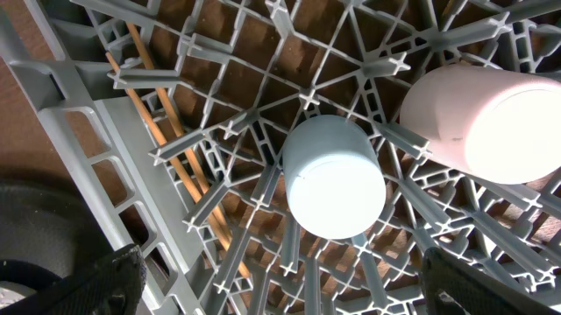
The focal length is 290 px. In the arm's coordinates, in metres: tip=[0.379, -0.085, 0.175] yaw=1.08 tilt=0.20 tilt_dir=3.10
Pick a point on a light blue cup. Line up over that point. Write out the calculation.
Light blue cup: at (333, 176)
Going straight down, the gripper lands at: (290, 184)
Offset right in the image ~ 0.024 m
Offset up in the image ~ 0.007 m
Image right, in the arm's axes = (cos(yaw), sin(yaw)) = (cos(1.08), sin(1.08)) = (0.471, 0.882)
Image up, in the arm's axes = (-sin(yaw), cos(yaw)) = (-0.882, 0.471)
Move = offset right * image right + offset up * image up = 0.024 * (0.471, 0.882) + 0.007 * (-0.882, 0.471) = (0.005, 0.024) m
New position = tip + move = (0.379, -0.085) + (0.005, 0.024) = (0.384, -0.061) m
Distance to move = sqrt(0.005**2 + 0.024**2) = 0.025 m
Already lined up (within 0.02 m)? 0.025 >= 0.02, so no
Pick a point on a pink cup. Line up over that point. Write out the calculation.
Pink cup: at (478, 115)
Going straight down, the gripper lands at: (290, 184)
Offset right in the image ~ 0.099 m
Offset up in the image ~ 0.042 m
Image right, in the arm's axes = (cos(yaw), sin(yaw)) = (cos(1.08), sin(1.08)) = (0.471, 0.882)
Image up, in the arm's axes = (-sin(yaw), cos(yaw)) = (-0.882, 0.471)
Move = offset right * image right + offset up * image up = 0.099 * (0.471, 0.882) + 0.042 * (-0.882, 0.471) = (0.010, 0.107) m
New position = tip + move = (0.379, -0.085) + (0.010, 0.107) = (0.389, 0.022) m
Distance to move = sqrt(0.010**2 + 0.107**2) = 0.107 m
Already lined up (within 0.02 m)? 0.107 >= 0.02, so no
